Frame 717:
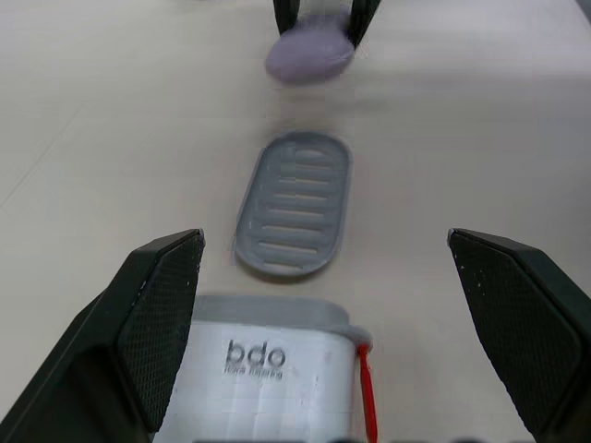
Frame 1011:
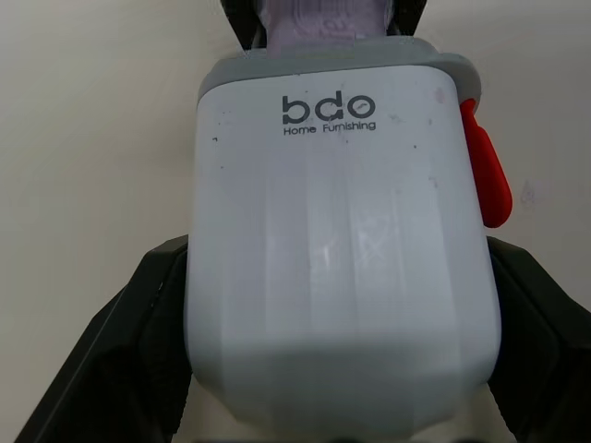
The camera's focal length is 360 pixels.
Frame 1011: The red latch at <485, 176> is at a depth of 8.5 centimetres.
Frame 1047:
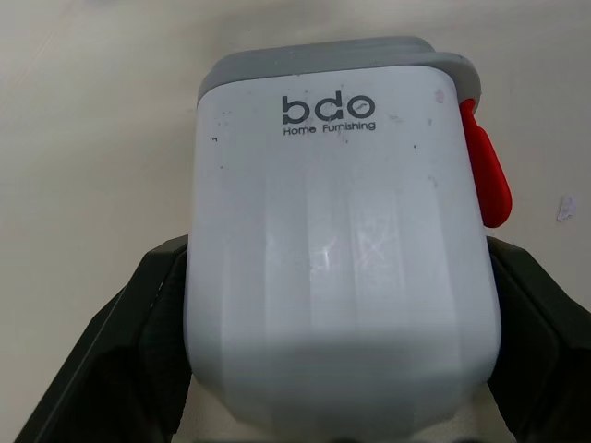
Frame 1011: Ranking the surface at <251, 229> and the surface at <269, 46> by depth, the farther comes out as the surface at <269, 46>.
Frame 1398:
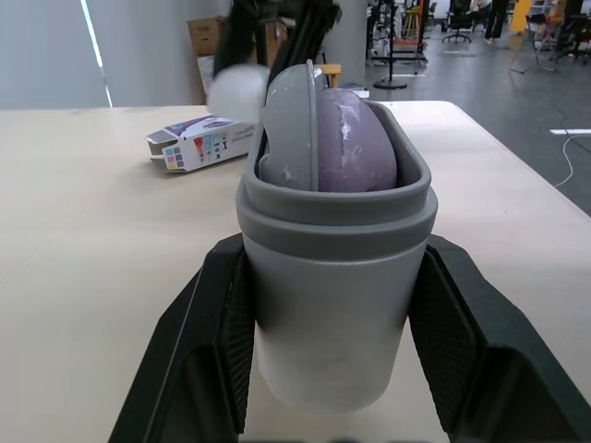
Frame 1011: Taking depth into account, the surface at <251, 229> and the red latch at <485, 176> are 5.7 centimetres apart.
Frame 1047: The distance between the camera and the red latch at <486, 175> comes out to 8.5 centimetres.
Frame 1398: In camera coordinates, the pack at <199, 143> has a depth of 34.9 centimetres.
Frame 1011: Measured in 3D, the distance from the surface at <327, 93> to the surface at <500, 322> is 5.6 centimetres.
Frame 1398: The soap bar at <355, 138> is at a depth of 7.3 centimetres.
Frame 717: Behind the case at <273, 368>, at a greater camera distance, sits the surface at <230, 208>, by 9.8 centimetres.
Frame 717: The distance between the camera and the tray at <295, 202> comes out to 20.4 centimetres.
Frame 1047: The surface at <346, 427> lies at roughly 6.4 centimetres from the camera.
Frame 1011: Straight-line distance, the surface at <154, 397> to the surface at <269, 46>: 8.4 centimetres.
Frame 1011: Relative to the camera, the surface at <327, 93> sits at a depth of 7.6 centimetres.
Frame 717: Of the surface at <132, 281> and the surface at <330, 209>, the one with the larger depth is the surface at <330, 209>.
